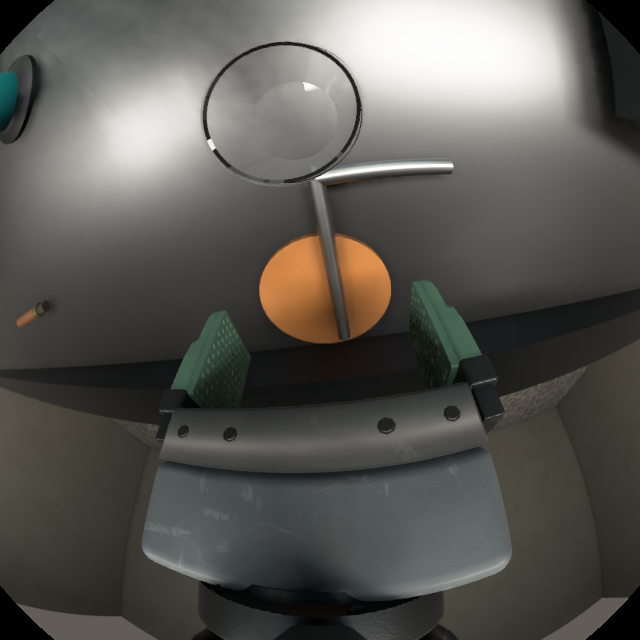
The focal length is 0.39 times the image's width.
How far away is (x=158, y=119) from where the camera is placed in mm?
94

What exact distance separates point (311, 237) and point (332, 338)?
89mm

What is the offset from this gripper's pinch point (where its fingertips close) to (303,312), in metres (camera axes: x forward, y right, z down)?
(0.057, -0.013, -0.008)

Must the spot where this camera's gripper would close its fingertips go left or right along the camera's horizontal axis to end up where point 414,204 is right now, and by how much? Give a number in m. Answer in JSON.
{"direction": "right", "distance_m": 0.058}

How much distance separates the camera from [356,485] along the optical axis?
0.05 metres

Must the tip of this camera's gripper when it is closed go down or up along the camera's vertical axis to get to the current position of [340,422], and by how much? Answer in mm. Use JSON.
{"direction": "down", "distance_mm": 25}

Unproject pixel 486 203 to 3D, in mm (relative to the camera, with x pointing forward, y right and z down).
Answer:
(131, 113, -79)

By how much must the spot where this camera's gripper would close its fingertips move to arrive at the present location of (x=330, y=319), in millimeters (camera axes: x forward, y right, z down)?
(62, 7, -2)

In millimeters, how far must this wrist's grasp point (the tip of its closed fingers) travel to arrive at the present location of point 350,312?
62

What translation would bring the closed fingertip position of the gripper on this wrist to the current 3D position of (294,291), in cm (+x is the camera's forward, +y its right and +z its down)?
(4.4, -1.9, -2.2)

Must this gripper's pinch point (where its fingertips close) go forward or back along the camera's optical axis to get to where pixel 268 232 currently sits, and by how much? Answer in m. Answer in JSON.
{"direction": "forward", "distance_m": 0.021}

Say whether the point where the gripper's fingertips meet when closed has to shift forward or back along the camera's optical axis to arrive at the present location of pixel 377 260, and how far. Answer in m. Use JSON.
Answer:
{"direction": "forward", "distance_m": 0.028}

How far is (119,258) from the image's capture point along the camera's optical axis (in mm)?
157

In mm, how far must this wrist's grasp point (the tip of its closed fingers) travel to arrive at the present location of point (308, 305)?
55

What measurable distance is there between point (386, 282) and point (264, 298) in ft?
0.29

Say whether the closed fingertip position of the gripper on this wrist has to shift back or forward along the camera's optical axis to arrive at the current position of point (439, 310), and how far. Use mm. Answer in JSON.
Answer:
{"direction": "back", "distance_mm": 38}

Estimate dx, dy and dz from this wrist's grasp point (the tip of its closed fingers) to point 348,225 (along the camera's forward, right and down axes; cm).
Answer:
(1.8, 1.7, -6.1)

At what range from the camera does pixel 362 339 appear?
0.21 m

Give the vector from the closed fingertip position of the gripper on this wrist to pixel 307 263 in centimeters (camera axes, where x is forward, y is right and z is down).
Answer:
(3.0, -0.9, -3.9)

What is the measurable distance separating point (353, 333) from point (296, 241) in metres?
0.09
